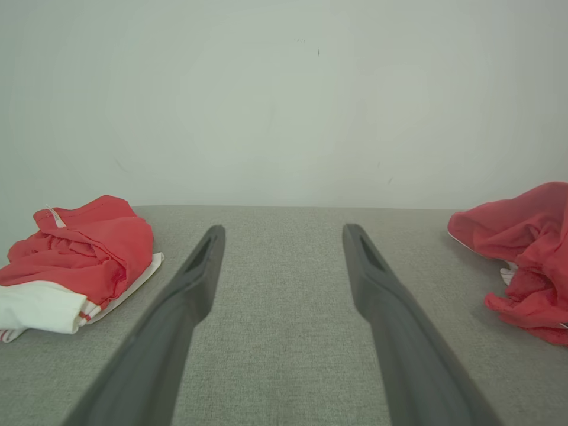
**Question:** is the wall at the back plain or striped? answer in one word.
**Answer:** plain

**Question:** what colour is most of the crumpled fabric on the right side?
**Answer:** red

**Question:** What is the true 3D distance from point <536, 58> to the spot @ <61, 265>?
**Answer:** 860mm.

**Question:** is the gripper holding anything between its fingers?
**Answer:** no, there's nothing between the gripper's fingers.

